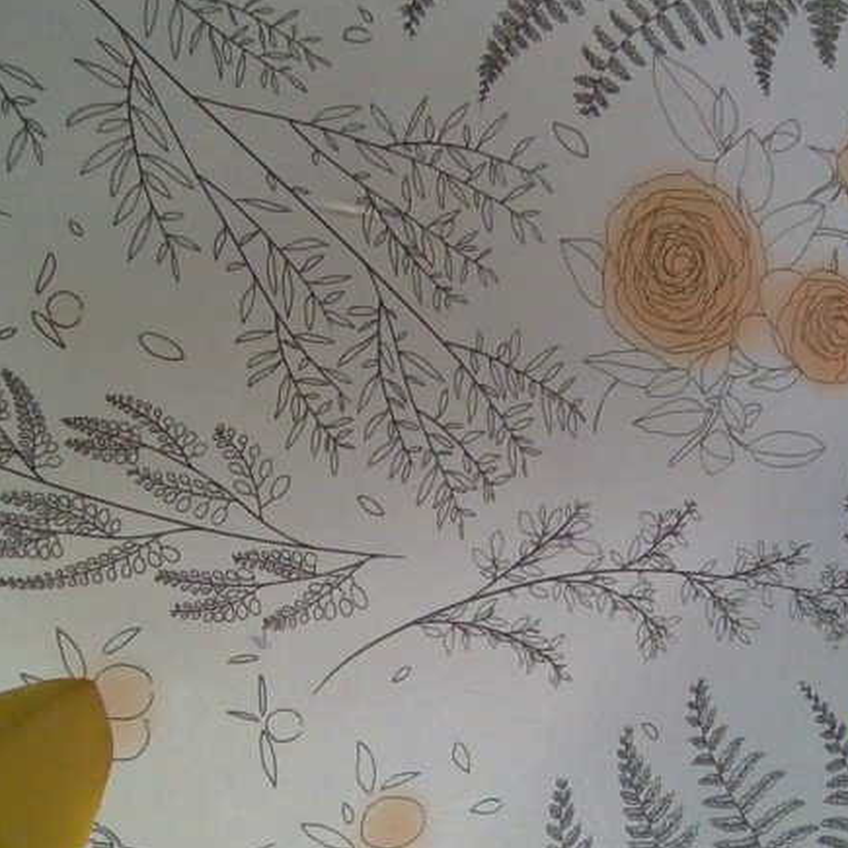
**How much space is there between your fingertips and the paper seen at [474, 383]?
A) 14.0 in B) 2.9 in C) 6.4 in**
B) 2.9 in

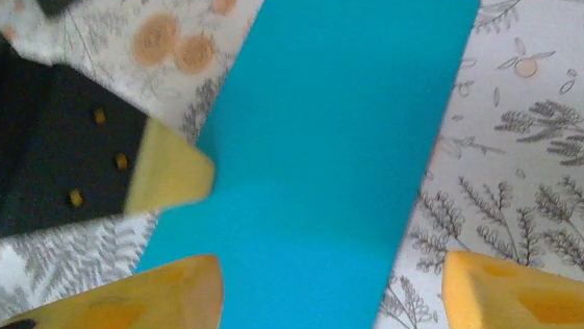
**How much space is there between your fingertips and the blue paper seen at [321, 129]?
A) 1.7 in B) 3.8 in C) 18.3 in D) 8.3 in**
B) 3.8 in

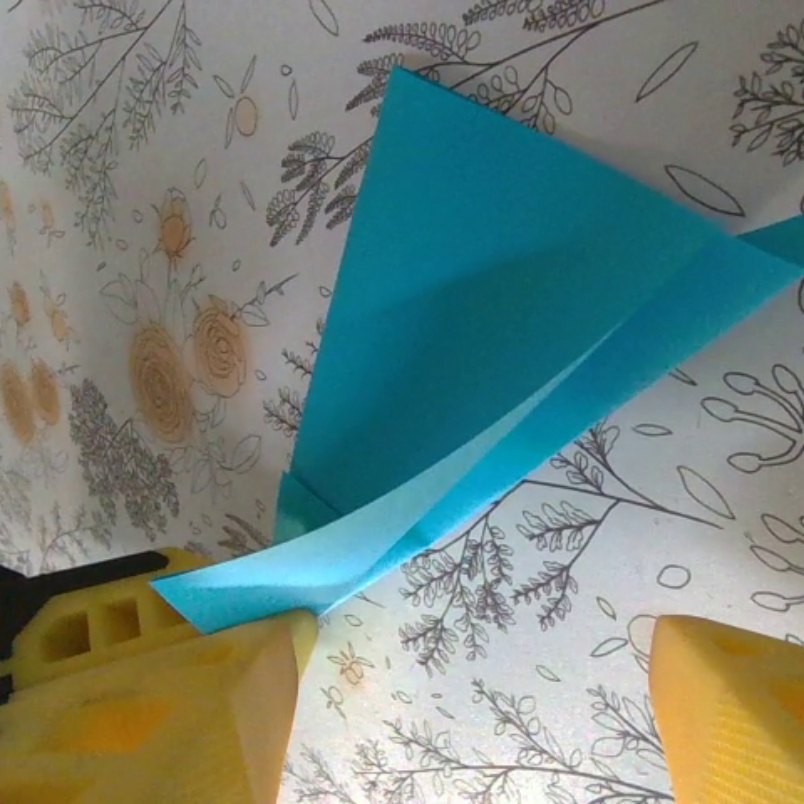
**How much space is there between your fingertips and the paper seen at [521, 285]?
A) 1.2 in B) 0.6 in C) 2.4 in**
C) 2.4 in

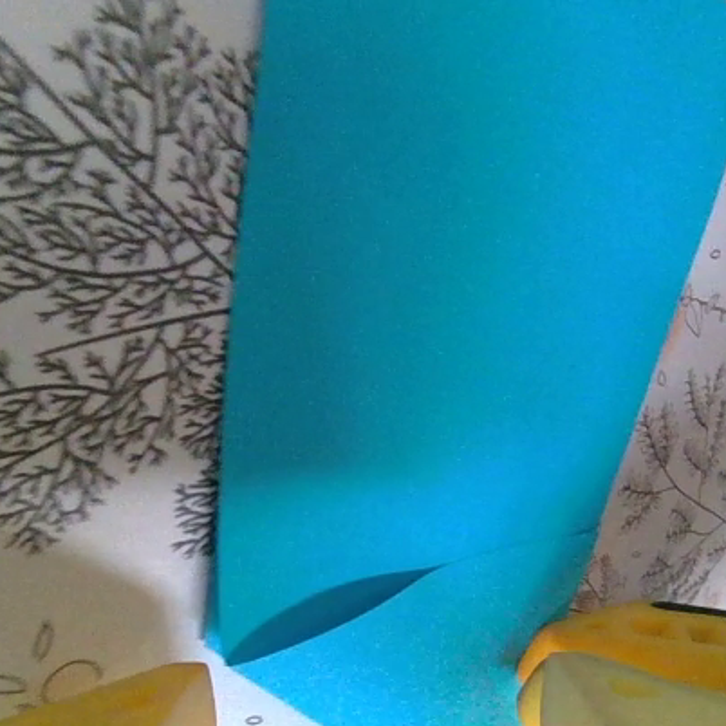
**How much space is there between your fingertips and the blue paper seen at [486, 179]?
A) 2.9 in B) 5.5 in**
A) 2.9 in

